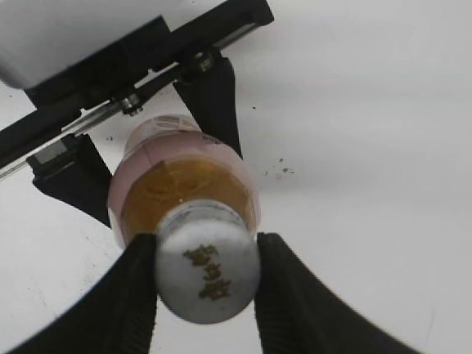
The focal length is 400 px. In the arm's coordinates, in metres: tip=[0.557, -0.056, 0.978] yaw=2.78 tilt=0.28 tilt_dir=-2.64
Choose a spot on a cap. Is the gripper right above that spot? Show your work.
Cap: pixel (208, 271)
Going straight down, the gripper lands at: (208, 265)
Gap right in the image ≈ -0.004 m
Gap up in the image ≈ 0.008 m
Image right, in the arm's axes = (cos(yaw), sin(yaw)) = (cos(2.78), sin(2.78)) = (-0.935, 0.354)
Image up, in the arm's axes = (-sin(yaw), cos(yaw)) = (-0.354, -0.935)
Move = gap right · image right + gap up · image up = -0.004 · (-0.935, 0.354) + 0.008 · (-0.354, -0.935) = (0.001, -0.009) m
Target = tip + move = (0.557, -0.056) + (0.001, -0.009) = (0.558, -0.065) m
Distance to move = √(0.001² + (-0.009)²) = 0.009 m
Lined up (within 0.02 m)? 0.009 < 0.02, so yes
